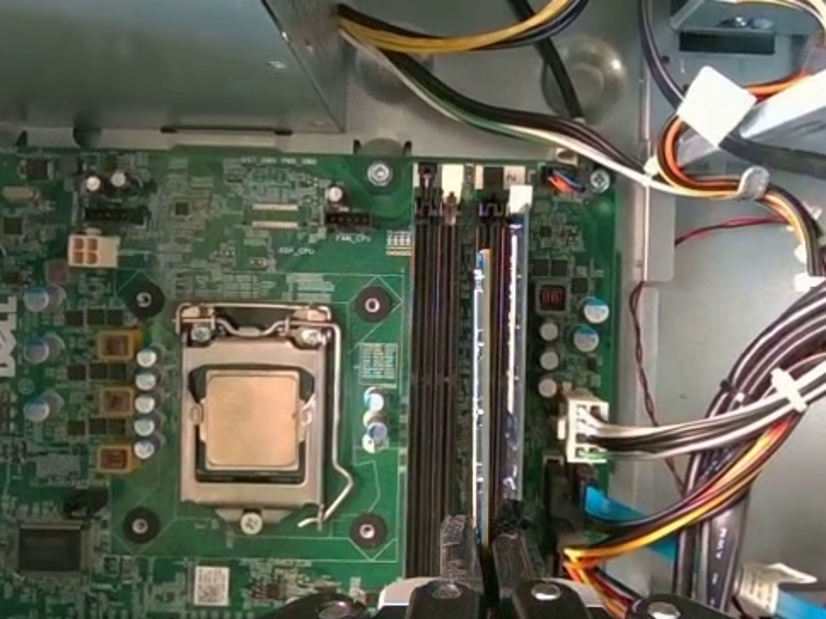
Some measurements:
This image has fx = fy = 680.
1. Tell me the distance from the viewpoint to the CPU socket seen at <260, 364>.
It's roughly 22.0 cm from the lens.
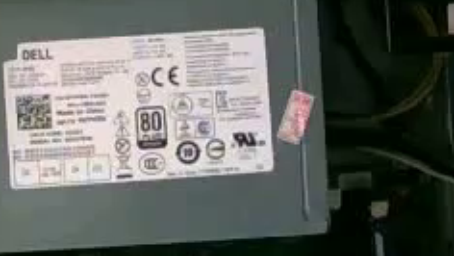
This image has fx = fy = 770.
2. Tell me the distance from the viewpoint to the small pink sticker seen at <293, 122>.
It's roughly 22.5 cm from the lens.
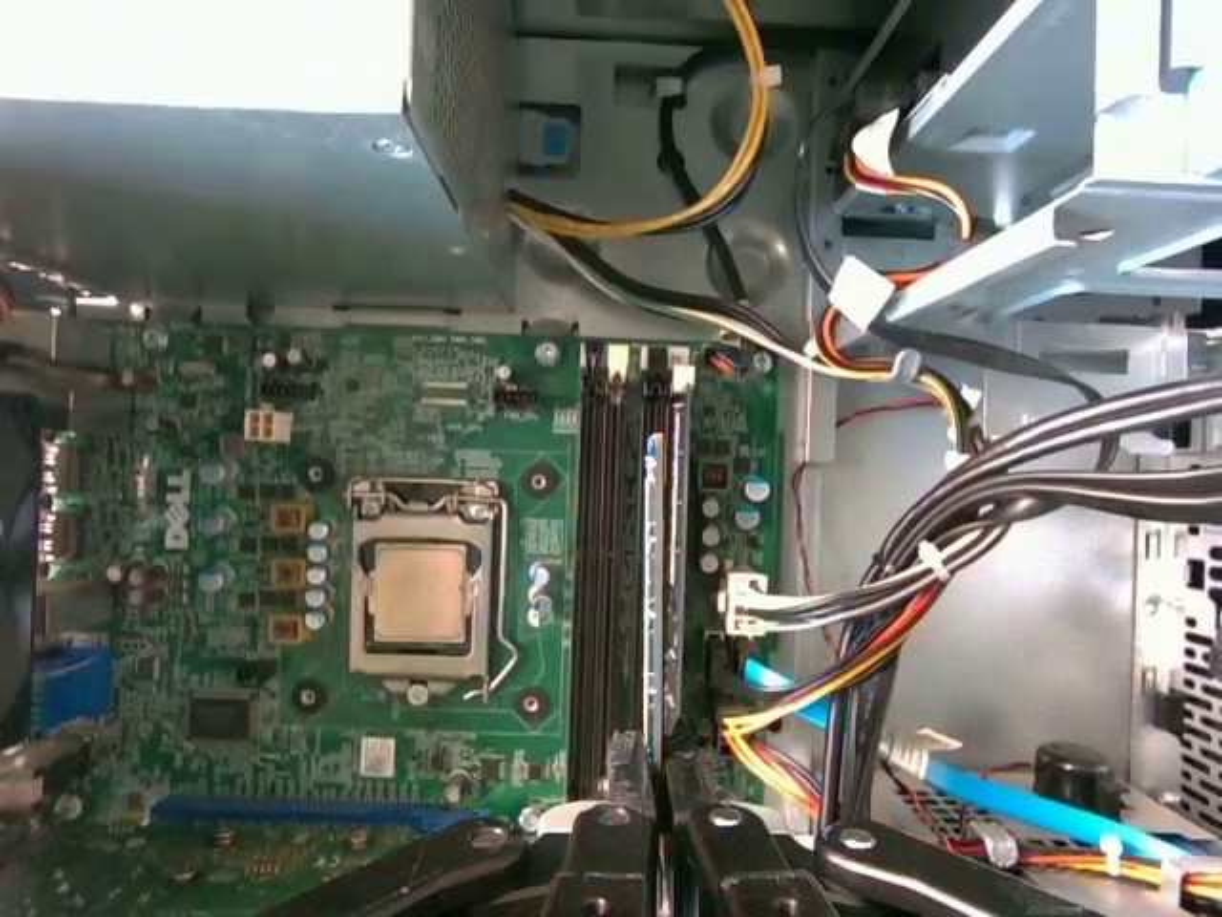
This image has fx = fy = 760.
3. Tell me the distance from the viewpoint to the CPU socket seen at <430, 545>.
It's roughly 25.3 cm from the lens.
